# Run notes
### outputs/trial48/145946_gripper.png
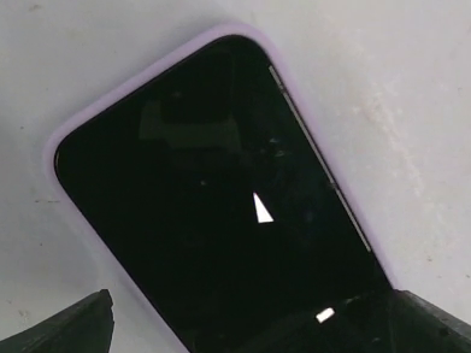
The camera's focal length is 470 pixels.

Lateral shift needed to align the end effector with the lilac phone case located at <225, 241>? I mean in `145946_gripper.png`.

Left by 0.7 cm

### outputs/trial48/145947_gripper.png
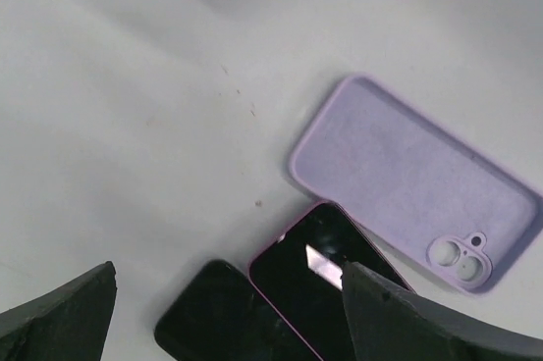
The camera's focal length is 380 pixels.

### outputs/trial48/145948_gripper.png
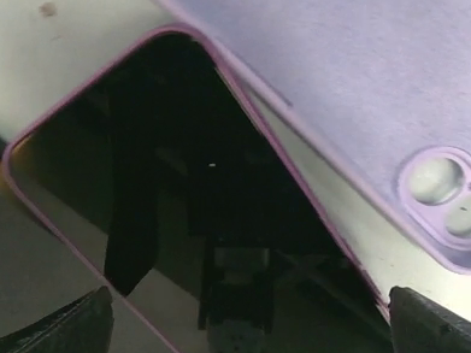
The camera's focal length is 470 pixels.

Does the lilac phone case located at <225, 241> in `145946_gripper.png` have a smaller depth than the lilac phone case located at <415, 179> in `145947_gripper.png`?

Yes

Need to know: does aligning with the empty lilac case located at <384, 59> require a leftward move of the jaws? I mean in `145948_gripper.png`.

No

